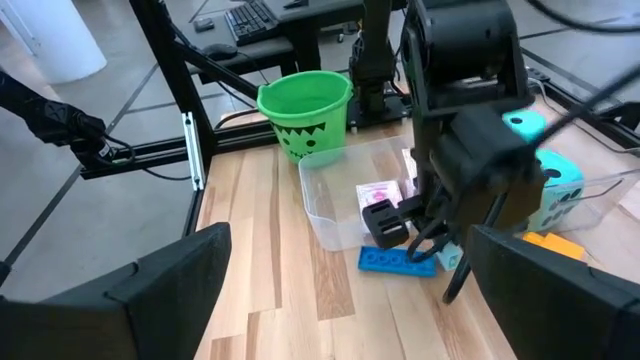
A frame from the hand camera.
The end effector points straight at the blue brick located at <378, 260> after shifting 7 cm right and 20 cm down.
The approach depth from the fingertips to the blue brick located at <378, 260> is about 27 cm.
